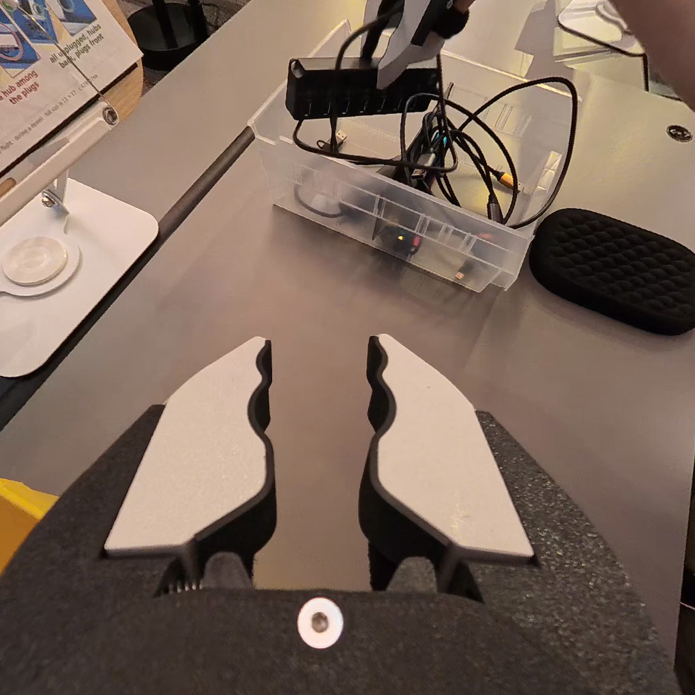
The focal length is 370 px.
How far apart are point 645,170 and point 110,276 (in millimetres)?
687

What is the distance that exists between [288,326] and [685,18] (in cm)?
38.5

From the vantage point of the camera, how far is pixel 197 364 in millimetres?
353

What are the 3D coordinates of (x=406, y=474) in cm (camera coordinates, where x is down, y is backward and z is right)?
(2.6, -7.6, 1.2)

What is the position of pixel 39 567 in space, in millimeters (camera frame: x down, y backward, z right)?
(35, -54, -49)

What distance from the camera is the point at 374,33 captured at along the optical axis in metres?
0.38

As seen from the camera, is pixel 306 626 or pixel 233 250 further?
pixel 233 250

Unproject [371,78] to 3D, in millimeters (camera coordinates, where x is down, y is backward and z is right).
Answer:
(-272, -391, 22)

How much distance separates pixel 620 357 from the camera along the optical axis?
0.41 m

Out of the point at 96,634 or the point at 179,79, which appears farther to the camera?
the point at 179,79

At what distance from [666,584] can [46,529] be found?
1.428 feet

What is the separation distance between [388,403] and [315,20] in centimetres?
76.9

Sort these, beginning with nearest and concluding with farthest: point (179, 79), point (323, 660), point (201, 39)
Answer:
point (323, 660)
point (179, 79)
point (201, 39)

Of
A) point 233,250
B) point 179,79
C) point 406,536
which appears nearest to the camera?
point 406,536

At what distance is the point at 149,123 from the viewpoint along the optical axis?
1.611 ft

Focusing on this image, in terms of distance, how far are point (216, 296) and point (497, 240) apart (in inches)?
11.05

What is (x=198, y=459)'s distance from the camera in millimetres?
75

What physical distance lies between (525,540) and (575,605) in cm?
1.1

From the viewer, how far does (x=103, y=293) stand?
1.216 ft

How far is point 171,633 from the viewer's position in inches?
1.76

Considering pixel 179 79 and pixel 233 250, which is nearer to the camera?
pixel 233 250

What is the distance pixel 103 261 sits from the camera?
0.39m

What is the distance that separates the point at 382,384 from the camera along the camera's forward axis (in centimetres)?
10.2
